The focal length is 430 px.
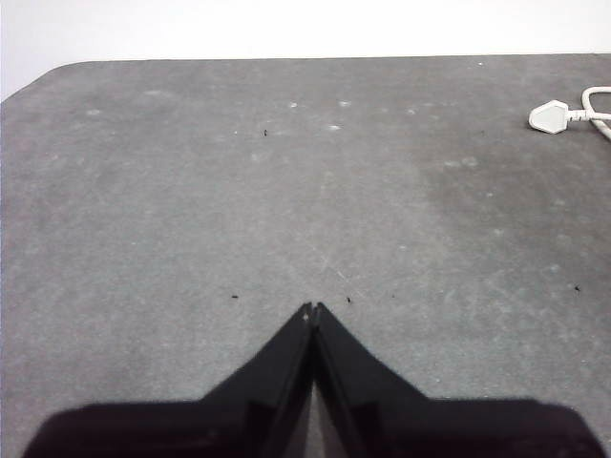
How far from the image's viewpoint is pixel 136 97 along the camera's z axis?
1.830 ft

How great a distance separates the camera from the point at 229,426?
0.175ft

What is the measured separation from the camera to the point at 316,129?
0.478m

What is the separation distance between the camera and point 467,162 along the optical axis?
1.359ft

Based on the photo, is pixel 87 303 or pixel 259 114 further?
pixel 259 114

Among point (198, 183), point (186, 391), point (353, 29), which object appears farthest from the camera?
point (353, 29)

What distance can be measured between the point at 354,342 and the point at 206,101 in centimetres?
50.2

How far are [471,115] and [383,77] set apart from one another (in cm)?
16.0

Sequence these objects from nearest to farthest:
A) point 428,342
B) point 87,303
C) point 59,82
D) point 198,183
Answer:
point 428,342
point 87,303
point 198,183
point 59,82

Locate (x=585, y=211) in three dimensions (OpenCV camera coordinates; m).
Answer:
(0.218, -0.015, 0.348)

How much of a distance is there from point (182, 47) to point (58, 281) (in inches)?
19.73

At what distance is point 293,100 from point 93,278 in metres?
0.345

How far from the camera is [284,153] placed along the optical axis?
1.424 feet

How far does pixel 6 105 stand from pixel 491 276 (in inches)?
23.25

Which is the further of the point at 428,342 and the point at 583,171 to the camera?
the point at 583,171

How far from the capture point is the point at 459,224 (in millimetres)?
335

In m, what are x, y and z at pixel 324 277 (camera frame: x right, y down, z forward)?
(0.008, 0.032, 0.289)

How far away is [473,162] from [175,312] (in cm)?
30.2

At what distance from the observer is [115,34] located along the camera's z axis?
66.1 cm

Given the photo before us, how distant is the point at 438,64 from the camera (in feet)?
2.153

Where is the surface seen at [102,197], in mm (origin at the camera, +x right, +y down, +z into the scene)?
(-178, -27, 369)

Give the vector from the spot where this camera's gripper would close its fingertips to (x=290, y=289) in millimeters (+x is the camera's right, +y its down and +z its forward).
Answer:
(-15, 9, 157)

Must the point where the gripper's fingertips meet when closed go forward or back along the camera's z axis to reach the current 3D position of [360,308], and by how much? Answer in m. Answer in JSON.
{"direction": "forward", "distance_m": 0.143}

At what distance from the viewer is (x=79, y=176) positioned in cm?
39.8

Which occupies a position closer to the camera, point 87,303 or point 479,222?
point 87,303

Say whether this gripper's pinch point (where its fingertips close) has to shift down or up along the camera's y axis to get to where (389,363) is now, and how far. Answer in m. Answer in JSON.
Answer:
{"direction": "down", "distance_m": 0.043}

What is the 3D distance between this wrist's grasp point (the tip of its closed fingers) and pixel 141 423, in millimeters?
73
